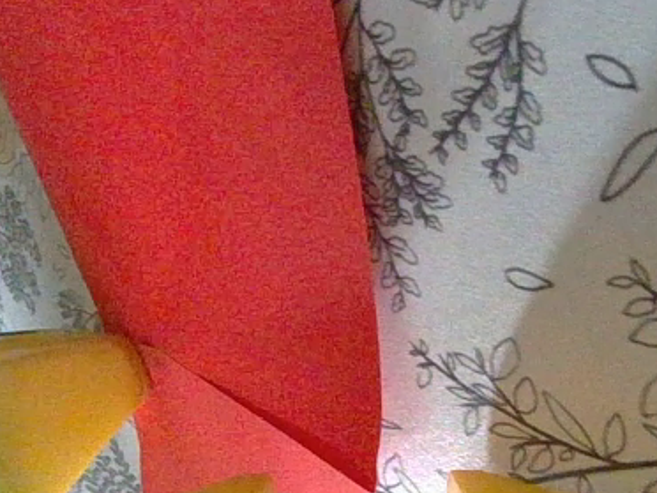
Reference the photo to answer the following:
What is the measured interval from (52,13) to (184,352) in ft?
0.218

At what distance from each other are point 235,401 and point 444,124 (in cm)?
7.4

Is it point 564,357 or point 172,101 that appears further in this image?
point 172,101

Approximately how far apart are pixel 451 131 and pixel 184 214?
0.187ft

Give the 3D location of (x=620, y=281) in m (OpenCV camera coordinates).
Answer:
(0.028, 0.003, 0.066)

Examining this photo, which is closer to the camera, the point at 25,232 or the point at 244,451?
the point at 244,451

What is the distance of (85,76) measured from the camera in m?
0.123

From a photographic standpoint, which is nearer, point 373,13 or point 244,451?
point 373,13

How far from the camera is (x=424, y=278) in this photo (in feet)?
0.278

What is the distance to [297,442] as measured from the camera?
0.118 metres

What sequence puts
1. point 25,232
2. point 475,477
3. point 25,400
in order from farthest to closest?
point 25,232, point 25,400, point 475,477

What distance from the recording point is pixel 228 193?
0.105m

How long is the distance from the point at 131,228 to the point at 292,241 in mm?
46

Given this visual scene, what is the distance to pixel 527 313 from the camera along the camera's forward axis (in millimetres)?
75

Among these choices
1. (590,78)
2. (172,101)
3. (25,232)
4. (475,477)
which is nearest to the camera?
(590,78)

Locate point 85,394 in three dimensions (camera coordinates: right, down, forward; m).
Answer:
(-0.047, 0.029, 0.136)

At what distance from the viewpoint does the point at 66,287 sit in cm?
17.9

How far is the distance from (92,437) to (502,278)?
9.4 centimetres

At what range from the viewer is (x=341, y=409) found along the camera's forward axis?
0.346 feet

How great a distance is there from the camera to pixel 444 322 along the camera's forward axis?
85 mm

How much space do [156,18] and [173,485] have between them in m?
0.109

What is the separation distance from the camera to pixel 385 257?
8.9cm

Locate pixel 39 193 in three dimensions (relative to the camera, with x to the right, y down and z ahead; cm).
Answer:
(-7.0, -1.3, 16.9)
